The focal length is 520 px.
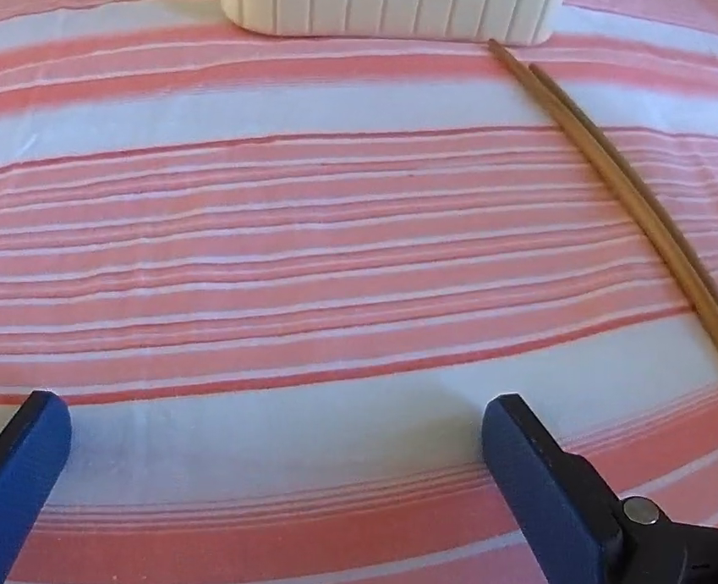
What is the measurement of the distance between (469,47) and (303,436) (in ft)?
0.566

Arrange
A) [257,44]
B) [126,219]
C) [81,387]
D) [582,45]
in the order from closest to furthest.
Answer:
1. [81,387]
2. [126,219]
3. [257,44]
4. [582,45]

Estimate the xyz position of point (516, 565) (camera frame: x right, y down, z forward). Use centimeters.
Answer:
(3.7, 6.1, 10.2)

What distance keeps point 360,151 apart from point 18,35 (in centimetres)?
16.7

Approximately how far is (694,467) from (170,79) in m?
0.212

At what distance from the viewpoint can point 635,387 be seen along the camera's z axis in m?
0.130

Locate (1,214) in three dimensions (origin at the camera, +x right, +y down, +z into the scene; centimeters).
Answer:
(-10.7, -2.2, 12.9)

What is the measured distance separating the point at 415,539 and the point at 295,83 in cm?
15.1

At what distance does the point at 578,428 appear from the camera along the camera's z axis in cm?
12.2

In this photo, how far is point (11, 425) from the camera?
3.30 inches

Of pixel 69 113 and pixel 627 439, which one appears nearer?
pixel 627 439

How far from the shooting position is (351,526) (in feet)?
0.340

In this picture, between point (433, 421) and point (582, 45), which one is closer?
point (433, 421)

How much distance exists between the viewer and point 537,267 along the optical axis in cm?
14.7

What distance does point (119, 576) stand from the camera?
8.9cm

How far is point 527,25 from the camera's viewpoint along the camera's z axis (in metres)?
0.204

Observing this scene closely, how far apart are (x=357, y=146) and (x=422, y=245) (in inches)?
1.63

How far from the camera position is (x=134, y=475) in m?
0.101

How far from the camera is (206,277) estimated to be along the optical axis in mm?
130

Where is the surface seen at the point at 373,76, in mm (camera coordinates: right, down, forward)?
(7, -79, 183)

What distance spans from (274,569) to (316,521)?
0.045 feet

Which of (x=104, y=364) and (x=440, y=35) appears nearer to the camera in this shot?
(x=104, y=364)

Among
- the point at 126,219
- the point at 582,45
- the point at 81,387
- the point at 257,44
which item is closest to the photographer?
the point at 81,387
